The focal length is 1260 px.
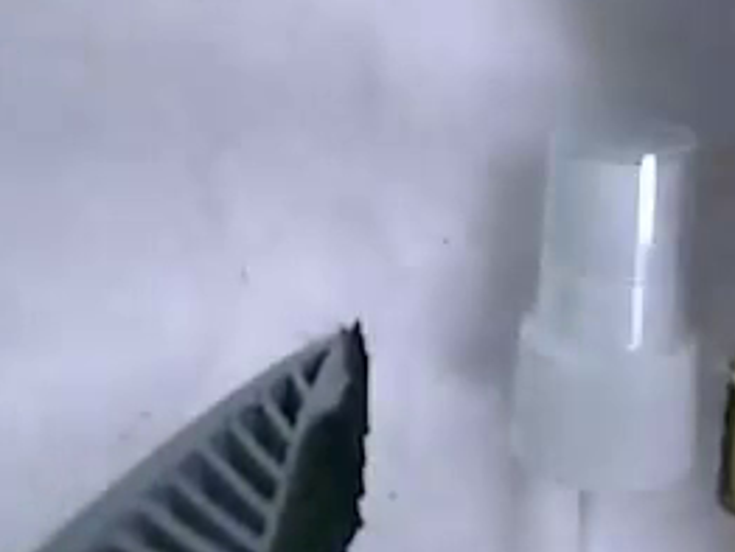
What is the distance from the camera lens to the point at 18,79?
176 millimetres

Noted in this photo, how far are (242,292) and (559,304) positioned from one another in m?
0.049

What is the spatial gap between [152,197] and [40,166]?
0.052ft

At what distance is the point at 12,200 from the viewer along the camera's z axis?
0.181 m

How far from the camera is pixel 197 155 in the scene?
0.177m

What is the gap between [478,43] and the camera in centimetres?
16.8

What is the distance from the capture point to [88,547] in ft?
0.335

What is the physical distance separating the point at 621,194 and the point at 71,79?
77 mm

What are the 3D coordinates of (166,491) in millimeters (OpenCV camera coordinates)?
(-17, 18, 109)

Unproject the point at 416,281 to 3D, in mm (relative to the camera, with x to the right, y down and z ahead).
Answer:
(7, 1, 179)

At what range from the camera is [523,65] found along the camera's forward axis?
0.169 metres

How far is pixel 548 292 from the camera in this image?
158mm

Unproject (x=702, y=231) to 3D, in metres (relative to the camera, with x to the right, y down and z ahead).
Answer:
(0.046, -0.006, 0.172)

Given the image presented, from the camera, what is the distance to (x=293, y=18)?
17.0 centimetres

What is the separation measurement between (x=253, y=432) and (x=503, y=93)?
71 mm

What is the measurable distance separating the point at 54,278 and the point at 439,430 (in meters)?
0.059

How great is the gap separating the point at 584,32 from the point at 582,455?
0.056 meters

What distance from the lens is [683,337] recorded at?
0.157 meters
